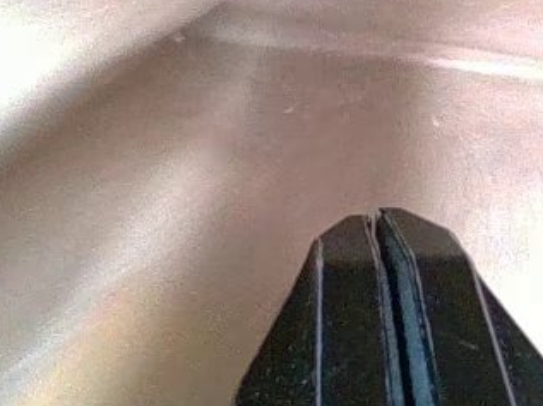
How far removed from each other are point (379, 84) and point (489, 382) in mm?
89

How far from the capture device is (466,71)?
0.470 feet

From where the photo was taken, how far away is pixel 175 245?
0.366 ft

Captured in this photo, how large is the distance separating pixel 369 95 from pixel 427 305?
0.078 metres

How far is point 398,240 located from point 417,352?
0.64 inches

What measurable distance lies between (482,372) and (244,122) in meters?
0.082

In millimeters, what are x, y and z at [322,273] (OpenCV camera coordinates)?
(6, 8, 75)

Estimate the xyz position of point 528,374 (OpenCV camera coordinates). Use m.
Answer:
(0.024, 0.016, 0.063)

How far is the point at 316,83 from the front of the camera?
5.53 inches

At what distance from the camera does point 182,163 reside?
12.5cm

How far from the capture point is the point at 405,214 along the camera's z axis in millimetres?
84

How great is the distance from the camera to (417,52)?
14.5 cm

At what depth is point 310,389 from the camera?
6.2cm

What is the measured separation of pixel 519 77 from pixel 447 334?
0.095m

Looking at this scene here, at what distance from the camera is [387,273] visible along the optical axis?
0.074 metres

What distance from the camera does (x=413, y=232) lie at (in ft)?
0.259

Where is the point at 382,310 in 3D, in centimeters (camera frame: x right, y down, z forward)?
(1.2, 1.1, 7.0)
